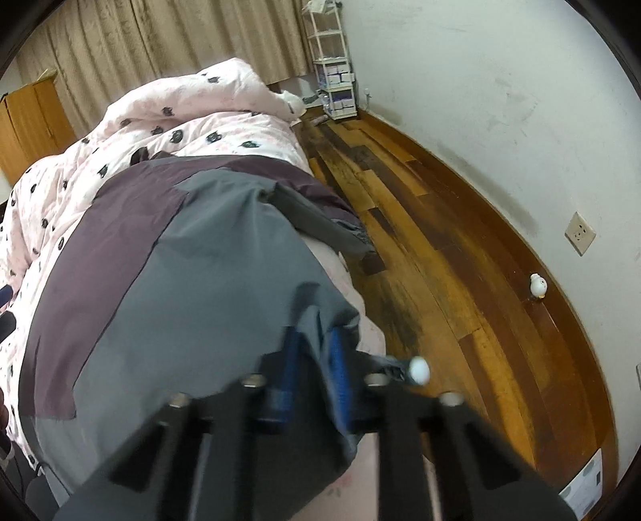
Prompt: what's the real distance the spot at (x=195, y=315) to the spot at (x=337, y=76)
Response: 186.8 cm

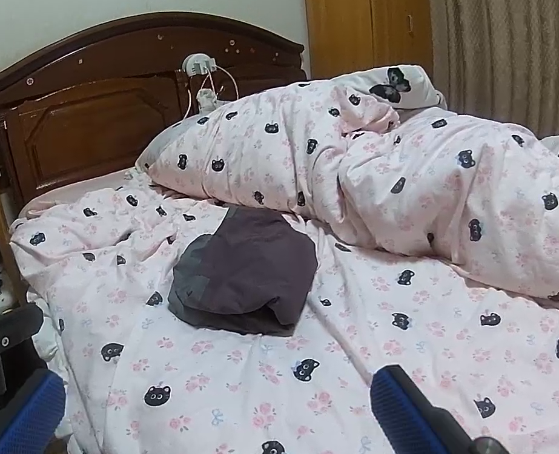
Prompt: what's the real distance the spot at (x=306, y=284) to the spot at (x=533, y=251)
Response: 34.5 cm

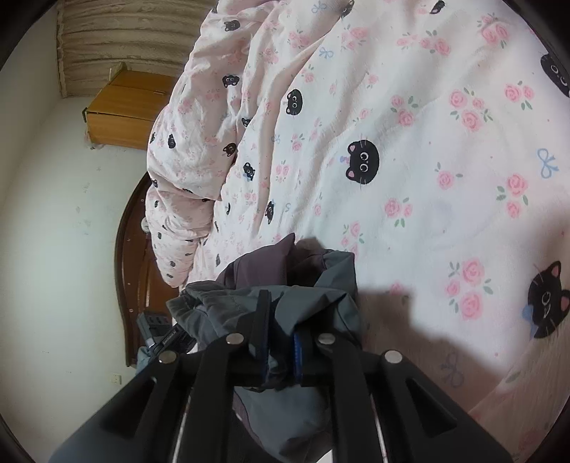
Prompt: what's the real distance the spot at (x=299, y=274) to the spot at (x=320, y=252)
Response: 2.5 cm

